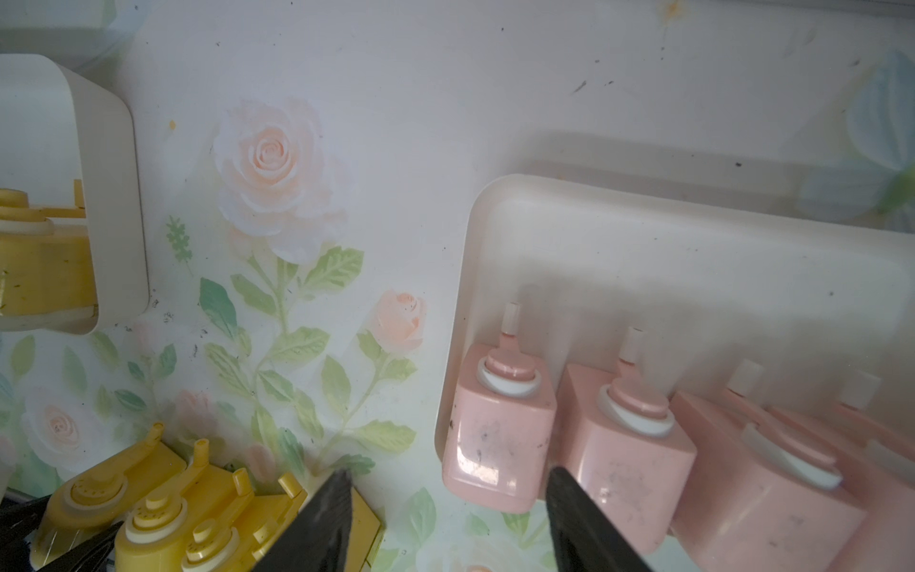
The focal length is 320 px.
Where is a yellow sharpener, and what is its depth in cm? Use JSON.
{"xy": [93, 499], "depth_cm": 24.9}
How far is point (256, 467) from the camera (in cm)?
30.4
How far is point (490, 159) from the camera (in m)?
0.217
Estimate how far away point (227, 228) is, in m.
0.262
